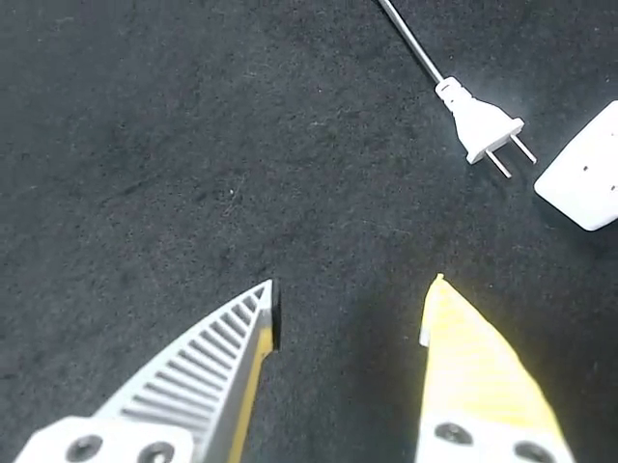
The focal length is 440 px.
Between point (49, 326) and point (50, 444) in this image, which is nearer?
point (50, 444)

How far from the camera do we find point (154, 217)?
193 millimetres

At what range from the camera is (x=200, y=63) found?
21.3cm

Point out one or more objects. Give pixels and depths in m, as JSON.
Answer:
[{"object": "white socket block", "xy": [583, 169], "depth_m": 0.166}]

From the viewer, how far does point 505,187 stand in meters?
0.19

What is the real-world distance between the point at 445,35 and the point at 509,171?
7.3 cm

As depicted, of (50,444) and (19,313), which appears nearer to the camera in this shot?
(50,444)

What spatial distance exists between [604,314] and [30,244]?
0.788 feet

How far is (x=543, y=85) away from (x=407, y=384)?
146mm

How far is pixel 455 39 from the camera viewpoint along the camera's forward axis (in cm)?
20.9

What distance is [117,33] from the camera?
22.1cm

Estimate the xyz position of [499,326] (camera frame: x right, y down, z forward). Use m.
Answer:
(0.079, 0.039, 0.173)

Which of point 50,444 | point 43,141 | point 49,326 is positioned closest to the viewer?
point 50,444

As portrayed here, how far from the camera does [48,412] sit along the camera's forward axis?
0.570 ft

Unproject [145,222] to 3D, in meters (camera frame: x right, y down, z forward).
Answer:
(-0.067, -0.002, 0.193)

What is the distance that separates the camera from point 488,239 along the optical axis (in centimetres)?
18.2

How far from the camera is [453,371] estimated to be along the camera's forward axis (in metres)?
0.09

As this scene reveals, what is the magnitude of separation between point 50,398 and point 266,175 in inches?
4.96
